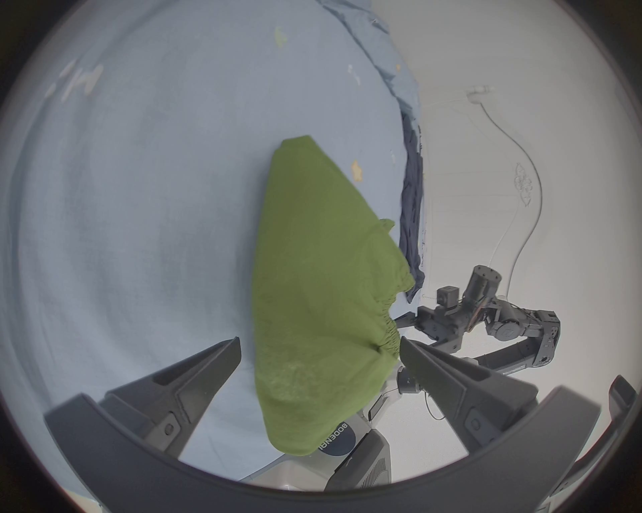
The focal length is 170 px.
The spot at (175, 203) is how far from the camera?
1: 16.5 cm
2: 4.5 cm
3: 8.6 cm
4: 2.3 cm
3: 8.6 cm
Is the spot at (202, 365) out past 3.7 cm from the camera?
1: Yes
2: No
1: Yes
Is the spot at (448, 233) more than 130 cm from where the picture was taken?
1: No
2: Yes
1: No
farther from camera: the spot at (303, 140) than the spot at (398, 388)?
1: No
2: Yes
1: No
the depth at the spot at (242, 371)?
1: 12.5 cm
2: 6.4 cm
1: 12.5 cm
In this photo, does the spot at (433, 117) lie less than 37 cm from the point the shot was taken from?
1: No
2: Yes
1: No
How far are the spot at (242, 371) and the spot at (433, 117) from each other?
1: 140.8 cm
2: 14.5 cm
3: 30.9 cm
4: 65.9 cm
1: 140.8 cm
